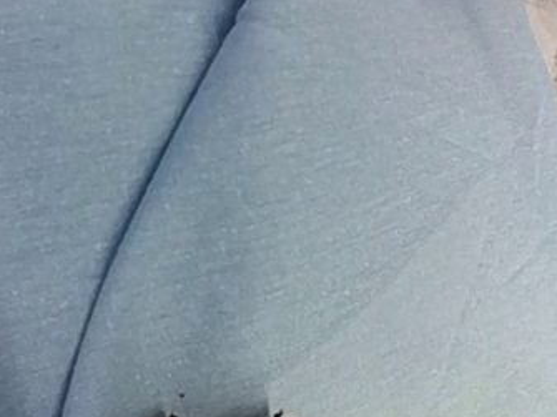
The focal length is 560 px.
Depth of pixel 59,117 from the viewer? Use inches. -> around 3.4 inches
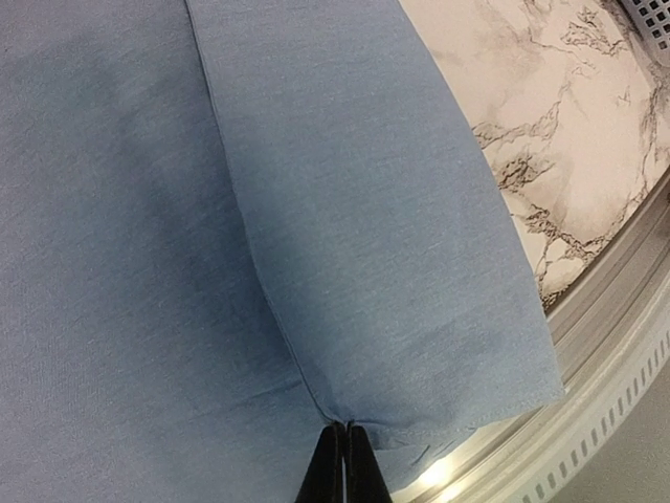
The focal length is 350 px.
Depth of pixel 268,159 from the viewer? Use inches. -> around 5.1 inches
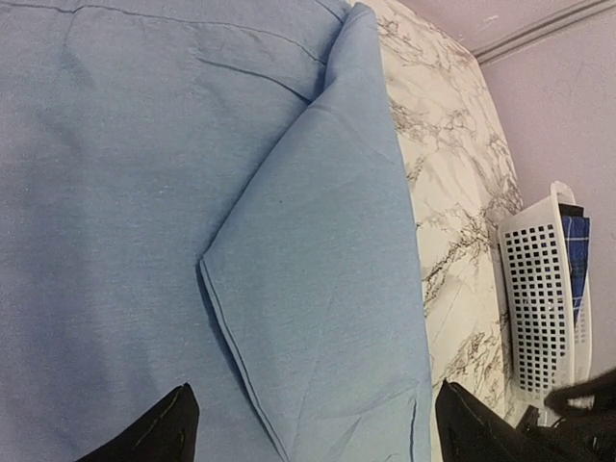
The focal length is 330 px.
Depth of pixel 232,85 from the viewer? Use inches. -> around 7.5 inches
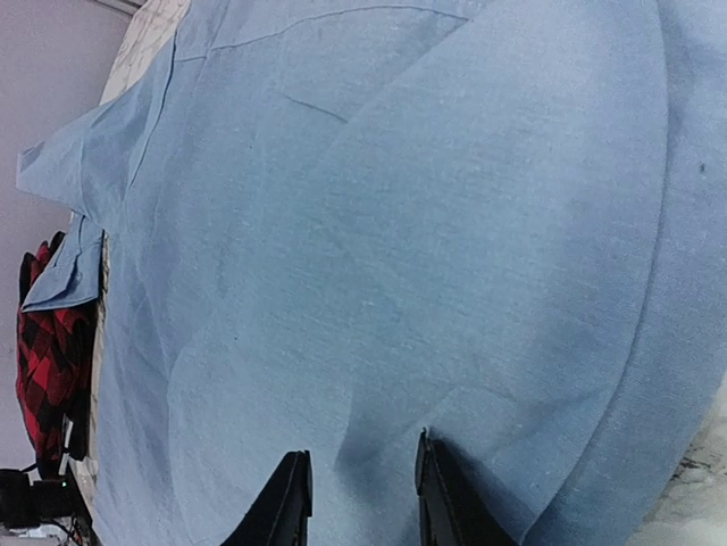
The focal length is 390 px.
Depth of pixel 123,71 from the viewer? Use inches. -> around 16.2 inches
